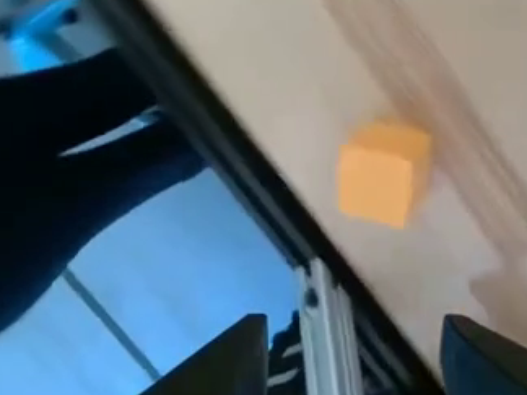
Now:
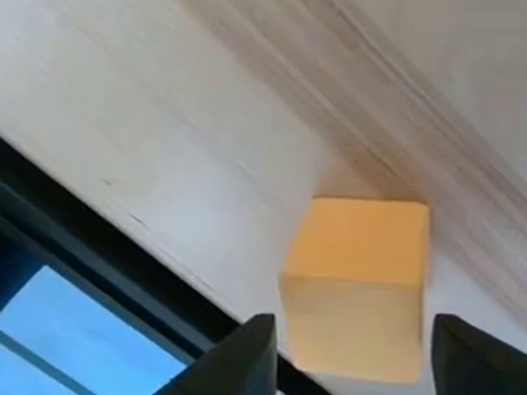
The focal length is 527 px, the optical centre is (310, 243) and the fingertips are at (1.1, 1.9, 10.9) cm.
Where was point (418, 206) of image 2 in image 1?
[427, 136]
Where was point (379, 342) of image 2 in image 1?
[388, 192]
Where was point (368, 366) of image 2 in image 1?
[378, 212]
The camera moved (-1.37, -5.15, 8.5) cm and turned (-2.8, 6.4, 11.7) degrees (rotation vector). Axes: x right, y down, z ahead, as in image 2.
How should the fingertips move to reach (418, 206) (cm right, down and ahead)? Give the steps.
In image 1: (427, 136)
Lens distortion: small
With the camera's turn undone = (427, 136) rotated by (2.8, -6.4, -11.7) degrees = (341, 95)
Parallax in y = 95 - 206 = -111 px
Pixels from centre = 95 - 243 = -148 px
Depth = (focal length * move down - pixels from centre * move ahead) / parallax = (527 * (-5.15) - (-148) * 8.5) / (-111) = (-2714.05 - (-1258)) / (-111) = -1456.05 / (-111) = 13.1 cm
Right of the camera = (x - centre x) * depth / focal length = (418 - 310) * 13.1 / 527 = 2.7 cm
Down from the camera = (y - centre y) * depth / focal length = (206 - 243) * 13.1 / 527 = -0.9 cm
Offset = (right, down, depth) - fingertips = (2.7, -0.9, 13.1) - (1.1, 1.9, 10.9) = (1.6, -2.8, 2.2) cm
Between the fingers? no
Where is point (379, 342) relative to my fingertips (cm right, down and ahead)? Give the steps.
In image 1: (388, 192)
Lens distortion: small
With the camera's turn undone = (388, 192) rotated by (2.8, -6.4, -11.7) degrees = (315, 158)
Parallax in y = 158 - 342 = -184 px
Pixels from centre = 158 - 243 = -85 px
Depth = (focal length * move down - pixels from centre * move ahead) / parallax = (527 * (-5.15) - (-85) * 8.5) / (-184) = (-2714.05 - (-722.5)) / (-184) = -1991.55 / (-184) = 10.8 cm
Right of the camera = (x - centre x) * depth / focal length = (379 - 310) * 10.8 / 527 = 1.4 cm
Down from the camera = (y - centre y) * depth / focal length = (342 - 243) * 10.8 / 527 = 2.0 cm
Offset = (right, down, depth) - fingertips = (1.4, 2.0, 10.8) - (1.1, 1.9, 10.9) = (0.3, 0.1, -0.1) cm
Between the fingers? yes
